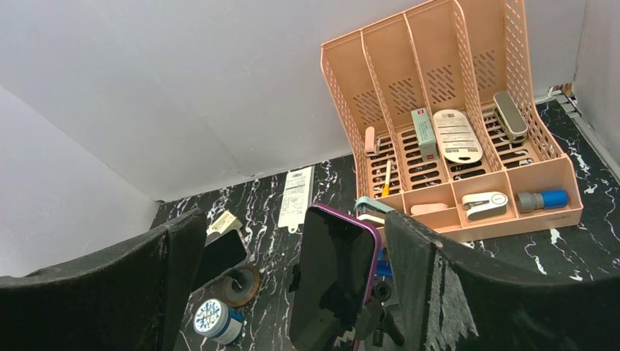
**Question:** I need the depth offset of pixel x=377, y=182 relative to the purple-edged phone at x=332, y=281, please. Answer in a sentence.
**Answer:** Pixel x=377, y=182 sits 437mm further back.

**Question:** From this vantage point, how far off is pixel x=3, y=112? Tell me briefly.
**Answer:** Approximately 750mm.

**Question:** Depth to the orange file organizer at x=441, y=58, please. Answer in a sentence.
**Answer:** The camera is 625mm from the orange file organizer at x=441, y=58.

**Question:** So how far away from us is pixel x=497, y=20 in this picture? Tell me briefly.
**Answer:** About 560mm.

**Question:** Give me the depth of pixel x=118, y=163. Tell me briefly.
**Answer:** 943mm, roughly.

